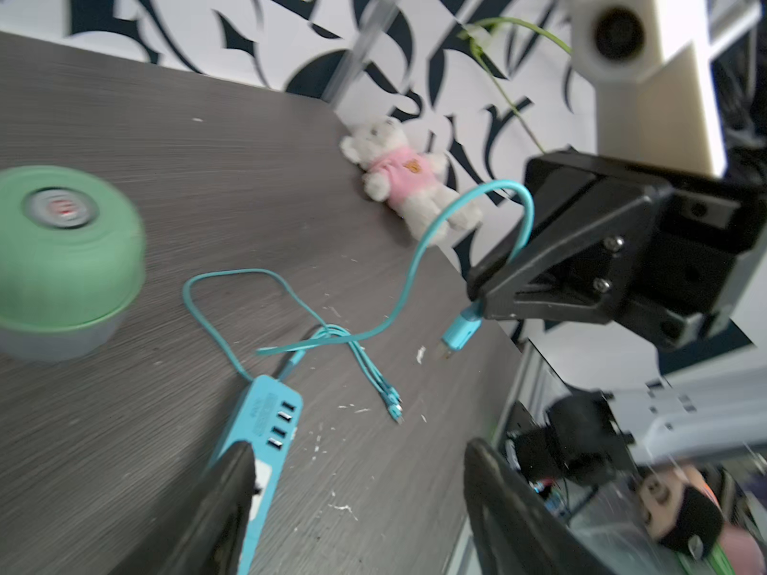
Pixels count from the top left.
Operator: Which way should the end effector shift to line up with the blue power strip near (x=266, y=418), left or right?
Robot: left
Operator: 0.16 m forward along the gripper axis — would that still leave it short of the blue power strip near (x=266, y=418)? Answer yes or no.
Robot: No
